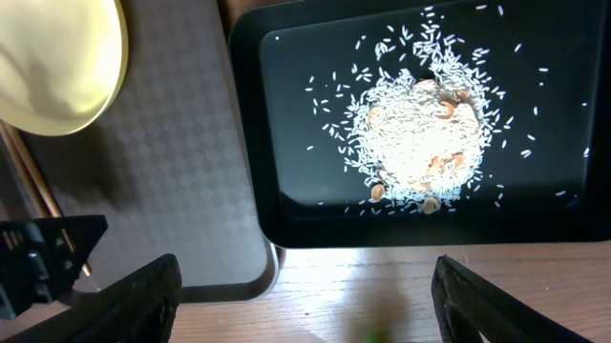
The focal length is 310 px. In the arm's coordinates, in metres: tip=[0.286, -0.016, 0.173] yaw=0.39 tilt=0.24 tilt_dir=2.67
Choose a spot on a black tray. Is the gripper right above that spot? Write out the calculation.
Black tray: pixel (293, 38)
Going straight down, the gripper lands at: (336, 159)
Gap right in the image ≈ -0.037 m
Gap up in the image ≈ 0.099 m
Image right, in the arm's axes = (cos(yaw), sin(yaw)) = (cos(0.39), sin(0.39)) = (0.925, 0.380)
Image up, in the arm's axes = (-sin(yaw), cos(yaw)) = (-0.380, 0.925)
Move = gap right × image right + gap up × image up = -0.037 × (0.925, 0.380) + 0.099 × (-0.380, 0.925) = (-0.072, 0.078) m
New position = tip + move = (0.286, -0.016) + (-0.072, 0.078) = (0.214, 0.062) m
Length of the move = √((-0.072)² + 0.078²) = 0.106 m
Lined up (within 0.02 m)? 0.106 ≥ 0.02, so no
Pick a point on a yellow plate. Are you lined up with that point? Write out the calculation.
Yellow plate: pixel (62, 34)
Going straight down, the gripper lands at: (336, 159)
Gap right in the image ≈ -0.255 m
Gap up in the image ≈ 0.107 m
Image right, in the arm's axes = (cos(yaw), sin(yaw)) = (cos(0.39), sin(0.39)) = (0.925, 0.380)
Image up, in the arm's axes = (-sin(yaw), cos(yaw)) = (-0.380, 0.925)
Move = gap right × image right + gap up × image up = -0.255 × (0.925, 0.380) + 0.107 × (-0.380, 0.925) = (-0.277, 0.002) m
New position = tip + move = (0.286, -0.016) + (-0.277, 0.002) = (0.009, -0.014) m
Length of the move = √((-0.277)² + 0.002²) = 0.277 m
Lined up (within 0.02 m)? 0.277 ≥ 0.02, so no
